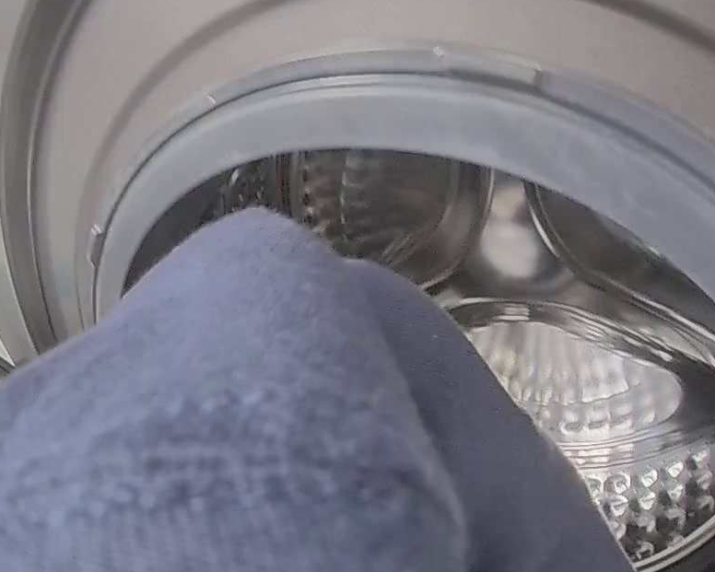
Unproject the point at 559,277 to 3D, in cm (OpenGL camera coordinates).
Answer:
(17.1, 0.6, -39.2)

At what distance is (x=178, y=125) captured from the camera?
0.429 ft

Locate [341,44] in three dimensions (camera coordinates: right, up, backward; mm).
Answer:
(-3, 55, -102)

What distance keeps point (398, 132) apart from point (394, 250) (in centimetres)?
36.1

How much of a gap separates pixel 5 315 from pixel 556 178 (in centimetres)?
33.0

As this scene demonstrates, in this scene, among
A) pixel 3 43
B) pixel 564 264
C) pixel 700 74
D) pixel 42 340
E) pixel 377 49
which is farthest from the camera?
pixel 564 264

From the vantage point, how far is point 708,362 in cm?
36.4

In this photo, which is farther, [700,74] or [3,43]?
[3,43]

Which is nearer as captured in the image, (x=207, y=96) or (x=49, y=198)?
(x=207, y=96)

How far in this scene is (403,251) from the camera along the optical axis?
454 millimetres

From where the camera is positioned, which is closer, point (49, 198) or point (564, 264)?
point (49, 198)

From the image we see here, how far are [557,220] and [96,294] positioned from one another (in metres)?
0.328

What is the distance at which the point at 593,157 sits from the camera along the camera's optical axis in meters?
0.085

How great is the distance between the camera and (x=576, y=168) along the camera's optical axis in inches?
3.43

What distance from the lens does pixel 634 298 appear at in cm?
37.0

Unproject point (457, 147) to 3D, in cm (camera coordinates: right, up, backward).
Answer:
(2.1, 2.8, -9.6)

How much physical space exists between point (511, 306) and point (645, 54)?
0.367m

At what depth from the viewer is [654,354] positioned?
38.5 centimetres

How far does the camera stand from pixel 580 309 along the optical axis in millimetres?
398

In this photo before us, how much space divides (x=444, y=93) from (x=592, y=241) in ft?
1.041

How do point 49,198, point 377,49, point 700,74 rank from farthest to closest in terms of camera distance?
point 49,198 > point 377,49 > point 700,74

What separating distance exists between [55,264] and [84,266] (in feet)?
0.107

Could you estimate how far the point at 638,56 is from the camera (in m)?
0.078
